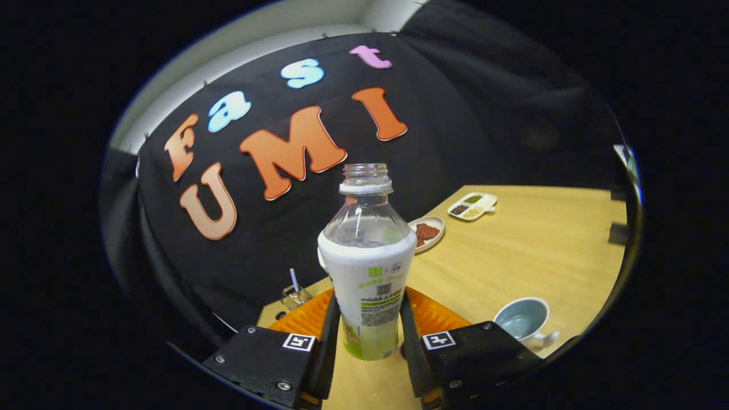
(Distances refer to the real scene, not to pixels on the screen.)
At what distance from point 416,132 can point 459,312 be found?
2.594ft

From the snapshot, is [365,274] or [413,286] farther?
[413,286]

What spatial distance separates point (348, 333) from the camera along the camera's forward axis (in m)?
0.122

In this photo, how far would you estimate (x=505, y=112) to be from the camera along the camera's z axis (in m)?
0.725

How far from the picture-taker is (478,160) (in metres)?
0.866

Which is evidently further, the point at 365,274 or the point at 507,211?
the point at 507,211

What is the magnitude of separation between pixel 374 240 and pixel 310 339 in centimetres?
6.8

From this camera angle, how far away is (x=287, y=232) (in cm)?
63.4

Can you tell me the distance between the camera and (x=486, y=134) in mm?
869

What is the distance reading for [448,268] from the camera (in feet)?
1.331

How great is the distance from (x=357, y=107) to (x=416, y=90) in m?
0.356

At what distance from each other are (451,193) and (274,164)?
0.777 m

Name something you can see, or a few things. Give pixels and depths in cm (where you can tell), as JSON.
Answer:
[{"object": "cup", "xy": [523, 320]}, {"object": "bottle", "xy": [368, 267], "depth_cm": 8.8}, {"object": "small plate", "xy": [429, 232], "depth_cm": 58.6}, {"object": "straw", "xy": [293, 278], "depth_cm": 49.9}, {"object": "bench", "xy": [529, 250]}, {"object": "divided dish", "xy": [472, 206], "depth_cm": 60.6}]

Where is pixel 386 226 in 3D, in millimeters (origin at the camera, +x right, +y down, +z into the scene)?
(9, 9, 97)

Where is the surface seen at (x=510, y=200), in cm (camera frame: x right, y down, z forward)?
(49.5, -4.9, 51.7)

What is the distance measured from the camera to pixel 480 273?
1.100 ft

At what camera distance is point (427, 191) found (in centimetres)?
78.6
